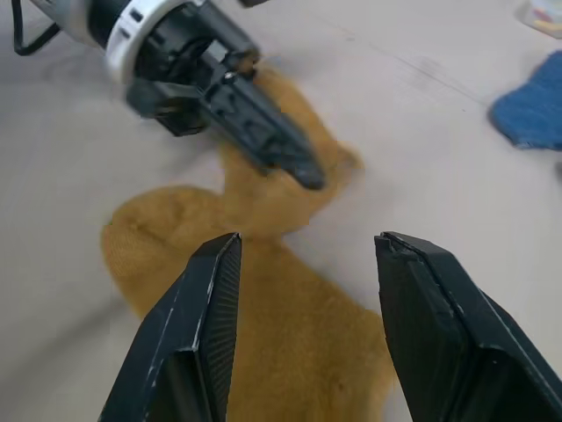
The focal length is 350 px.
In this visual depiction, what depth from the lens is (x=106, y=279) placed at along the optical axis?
15.7 cm

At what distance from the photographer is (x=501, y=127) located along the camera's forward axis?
264mm

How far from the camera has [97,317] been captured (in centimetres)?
14.8

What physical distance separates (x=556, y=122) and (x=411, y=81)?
0.112 meters

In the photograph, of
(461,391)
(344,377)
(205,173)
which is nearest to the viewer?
(461,391)

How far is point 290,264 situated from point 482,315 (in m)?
0.112

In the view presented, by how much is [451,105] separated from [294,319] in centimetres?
22.7

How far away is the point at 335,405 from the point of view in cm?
13.2

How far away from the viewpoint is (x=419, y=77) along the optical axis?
297mm

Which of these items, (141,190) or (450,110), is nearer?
(141,190)

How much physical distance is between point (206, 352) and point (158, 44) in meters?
0.148

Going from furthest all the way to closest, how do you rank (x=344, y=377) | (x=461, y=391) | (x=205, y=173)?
1. (x=205, y=173)
2. (x=344, y=377)
3. (x=461, y=391)

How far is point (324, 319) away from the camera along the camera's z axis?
0.501ft

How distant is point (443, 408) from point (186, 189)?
15.3cm

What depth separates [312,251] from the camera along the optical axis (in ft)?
0.578

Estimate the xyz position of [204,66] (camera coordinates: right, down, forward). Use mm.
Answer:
(-35, -70, 167)

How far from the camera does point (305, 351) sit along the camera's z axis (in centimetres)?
14.4

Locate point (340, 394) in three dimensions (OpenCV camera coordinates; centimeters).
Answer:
(2.5, 7.2, 13.5)

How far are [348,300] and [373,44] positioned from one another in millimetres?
263

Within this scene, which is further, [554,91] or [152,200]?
[554,91]

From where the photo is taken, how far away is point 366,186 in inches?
8.28

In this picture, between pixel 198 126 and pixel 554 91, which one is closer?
pixel 198 126

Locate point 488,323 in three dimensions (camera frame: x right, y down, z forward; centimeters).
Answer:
(3.8, 2.0, 6.1)
